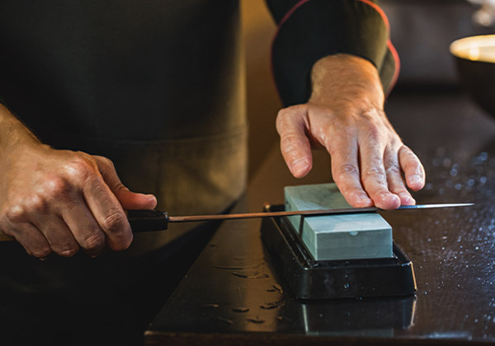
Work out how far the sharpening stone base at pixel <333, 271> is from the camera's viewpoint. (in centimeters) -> 61.0
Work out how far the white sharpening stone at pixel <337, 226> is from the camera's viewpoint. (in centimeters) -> 62.3
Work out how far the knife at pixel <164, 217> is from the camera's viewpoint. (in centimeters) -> 66.4
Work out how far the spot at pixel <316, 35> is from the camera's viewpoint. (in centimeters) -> 86.1
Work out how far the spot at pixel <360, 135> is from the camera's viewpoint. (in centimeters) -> 72.2
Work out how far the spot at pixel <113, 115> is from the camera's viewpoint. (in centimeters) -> 82.9
